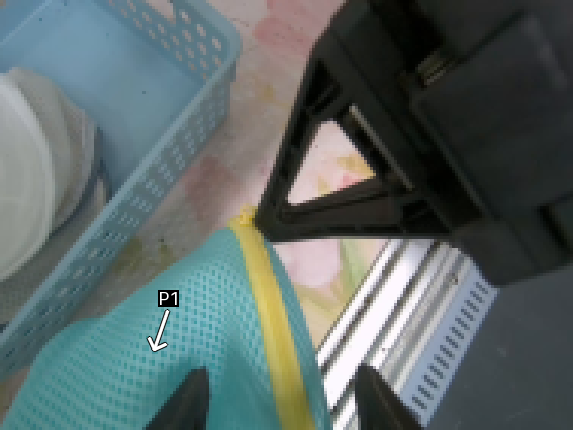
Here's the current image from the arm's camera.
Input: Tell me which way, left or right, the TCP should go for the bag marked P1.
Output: Left.
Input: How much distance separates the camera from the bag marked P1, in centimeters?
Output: 9.4 centimeters.
